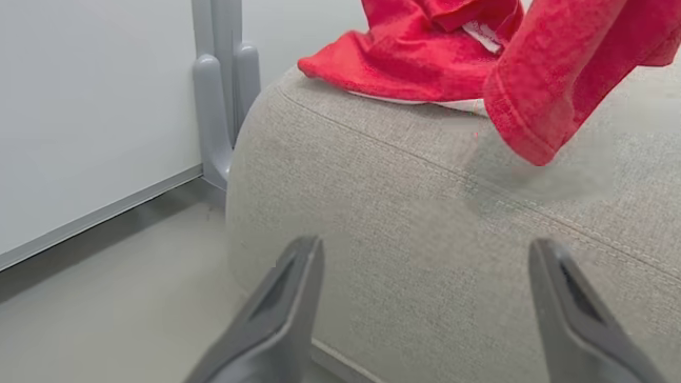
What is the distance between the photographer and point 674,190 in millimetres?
325

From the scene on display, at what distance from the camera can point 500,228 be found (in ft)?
1.104

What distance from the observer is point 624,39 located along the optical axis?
0.932 feet

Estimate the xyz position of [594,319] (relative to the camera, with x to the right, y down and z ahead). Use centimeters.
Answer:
(4.1, 2.1, 7.7)

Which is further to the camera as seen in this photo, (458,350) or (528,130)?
(458,350)

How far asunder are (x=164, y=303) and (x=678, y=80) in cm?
62.9

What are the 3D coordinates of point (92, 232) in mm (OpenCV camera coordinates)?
(-344, 57, 758)

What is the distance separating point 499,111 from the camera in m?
0.295

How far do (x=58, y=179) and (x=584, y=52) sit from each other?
22.54 inches

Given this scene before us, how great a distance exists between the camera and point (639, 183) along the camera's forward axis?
1.085 ft

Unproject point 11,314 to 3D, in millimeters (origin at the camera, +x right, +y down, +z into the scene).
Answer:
(-379, 143, 627)

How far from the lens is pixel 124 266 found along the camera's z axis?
0.707 meters

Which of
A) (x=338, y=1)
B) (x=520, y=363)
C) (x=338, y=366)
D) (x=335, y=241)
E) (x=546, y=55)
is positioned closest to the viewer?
(x=546, y=55)

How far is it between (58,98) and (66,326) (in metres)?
0.258

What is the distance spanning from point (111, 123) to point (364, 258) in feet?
1.307

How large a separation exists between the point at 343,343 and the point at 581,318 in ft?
1.300

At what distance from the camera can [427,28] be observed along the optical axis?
1.327 ft

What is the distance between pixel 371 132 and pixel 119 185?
419mm

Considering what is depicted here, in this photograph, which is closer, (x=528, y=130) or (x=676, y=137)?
(x=528, y=130)

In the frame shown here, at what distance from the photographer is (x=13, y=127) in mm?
555

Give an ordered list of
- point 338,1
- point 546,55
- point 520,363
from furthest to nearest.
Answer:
1. point 338,1
2. point 520,363
3. point 546,55

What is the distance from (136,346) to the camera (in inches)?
23.70

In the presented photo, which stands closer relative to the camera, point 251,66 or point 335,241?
point 335,241
